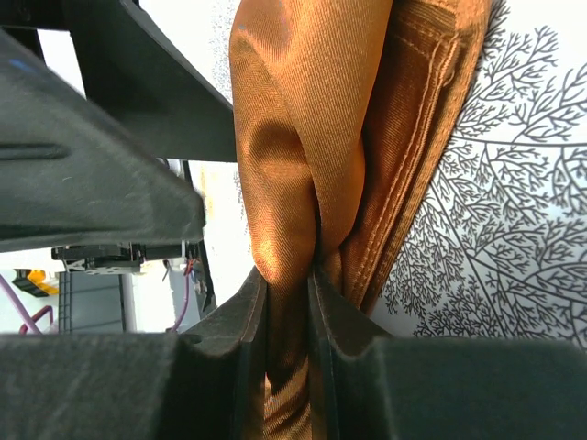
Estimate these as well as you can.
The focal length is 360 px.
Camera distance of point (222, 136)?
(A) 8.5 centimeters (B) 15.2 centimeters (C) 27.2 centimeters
(B)
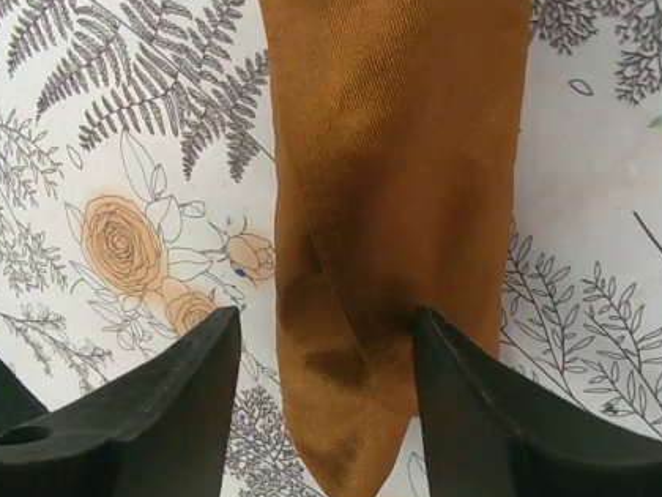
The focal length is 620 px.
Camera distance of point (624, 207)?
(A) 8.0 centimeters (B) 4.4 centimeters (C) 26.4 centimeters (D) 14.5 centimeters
(D)
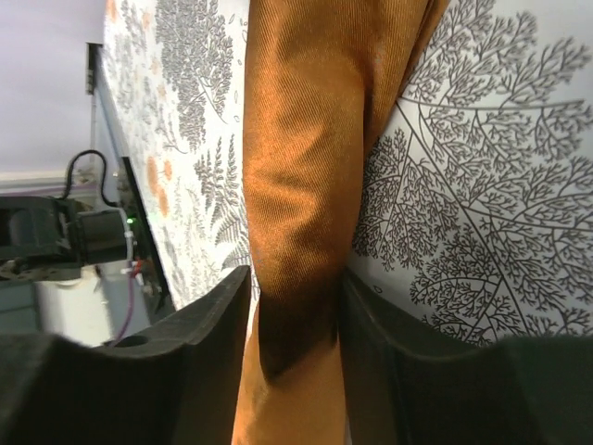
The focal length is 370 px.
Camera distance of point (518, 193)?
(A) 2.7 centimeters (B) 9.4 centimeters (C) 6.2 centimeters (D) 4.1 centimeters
(B)
